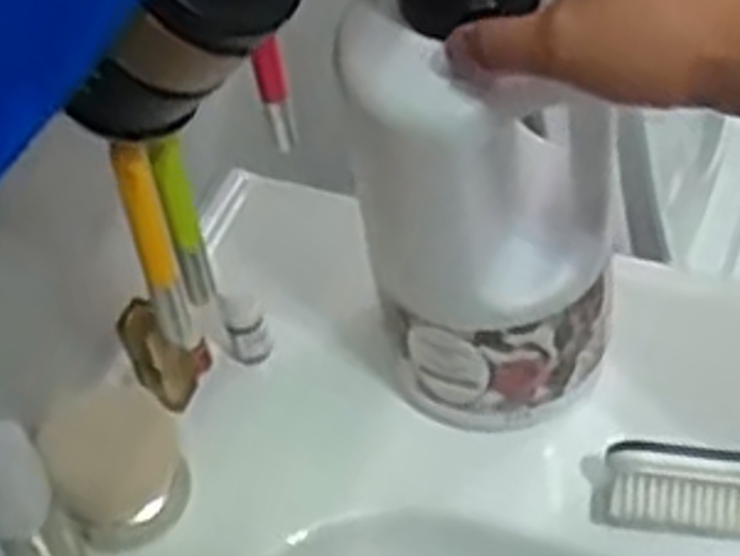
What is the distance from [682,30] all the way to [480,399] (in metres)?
0.27

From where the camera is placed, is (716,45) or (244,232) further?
(244,232)

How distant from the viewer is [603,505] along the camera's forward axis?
0.70 m

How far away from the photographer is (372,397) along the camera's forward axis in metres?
0.79

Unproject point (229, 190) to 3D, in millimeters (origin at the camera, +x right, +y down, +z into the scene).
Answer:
(-86, -54, 895)

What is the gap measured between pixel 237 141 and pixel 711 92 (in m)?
0.43

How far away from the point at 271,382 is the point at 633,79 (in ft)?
1.15

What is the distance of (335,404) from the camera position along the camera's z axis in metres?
0.80

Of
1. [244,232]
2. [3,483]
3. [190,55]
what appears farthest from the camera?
[244,232]

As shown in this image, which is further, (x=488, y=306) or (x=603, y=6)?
(x=488, y=306)

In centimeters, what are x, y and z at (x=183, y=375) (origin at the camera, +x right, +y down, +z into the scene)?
(-9.8, 5.1, 77.0)

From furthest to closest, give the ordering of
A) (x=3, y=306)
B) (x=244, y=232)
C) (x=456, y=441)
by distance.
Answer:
(x=244, y=232) → (x=456, y=441) → (x=3, y=306)

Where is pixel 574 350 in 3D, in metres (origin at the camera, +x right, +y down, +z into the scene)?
(0.102, 0.036, 0.708)

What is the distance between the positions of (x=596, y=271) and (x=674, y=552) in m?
0.14

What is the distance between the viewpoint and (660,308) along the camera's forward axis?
2.547 ft

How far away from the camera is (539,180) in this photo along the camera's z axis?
70.8cm

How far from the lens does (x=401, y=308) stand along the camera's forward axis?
696 millimetres

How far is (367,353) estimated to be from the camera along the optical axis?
2.592 ft

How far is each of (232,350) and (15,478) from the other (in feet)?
0.58

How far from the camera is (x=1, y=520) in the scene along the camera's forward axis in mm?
639

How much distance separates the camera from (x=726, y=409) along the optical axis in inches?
30.32

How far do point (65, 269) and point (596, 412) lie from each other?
284mm

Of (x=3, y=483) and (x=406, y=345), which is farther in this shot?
(x=406, y=345)
